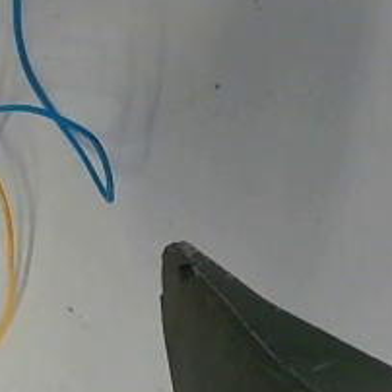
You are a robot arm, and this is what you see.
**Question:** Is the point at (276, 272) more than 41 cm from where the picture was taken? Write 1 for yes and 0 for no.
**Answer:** 0

